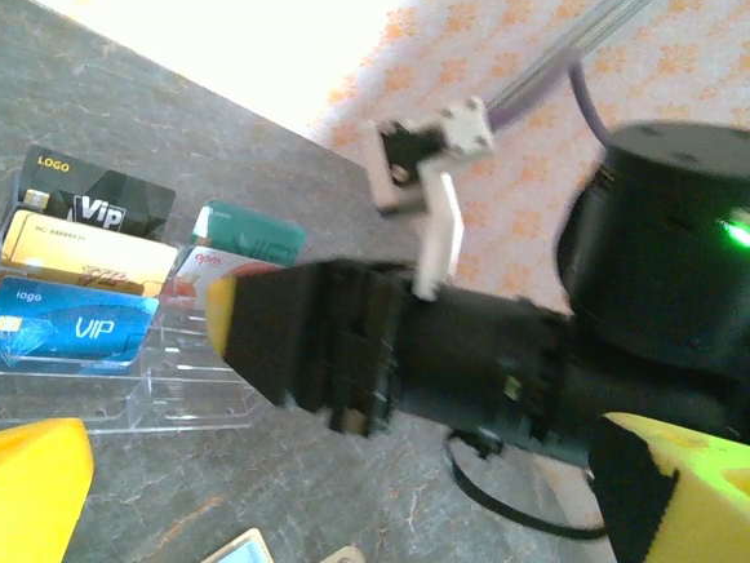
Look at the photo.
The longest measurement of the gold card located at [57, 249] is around 4 inches.
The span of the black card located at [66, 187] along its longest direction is 3 inches.
